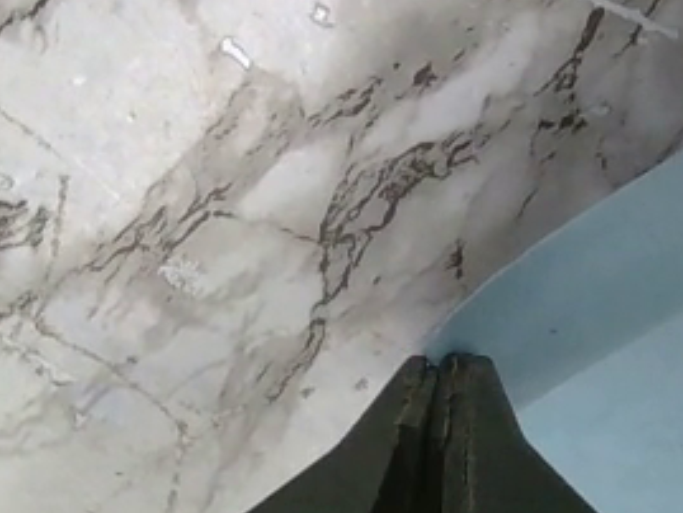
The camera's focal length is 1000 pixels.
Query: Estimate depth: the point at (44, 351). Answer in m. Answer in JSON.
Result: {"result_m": 0.209}
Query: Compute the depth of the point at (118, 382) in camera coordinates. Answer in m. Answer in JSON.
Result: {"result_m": 0.210}
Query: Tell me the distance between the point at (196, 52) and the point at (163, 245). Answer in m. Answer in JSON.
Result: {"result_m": 0.038}
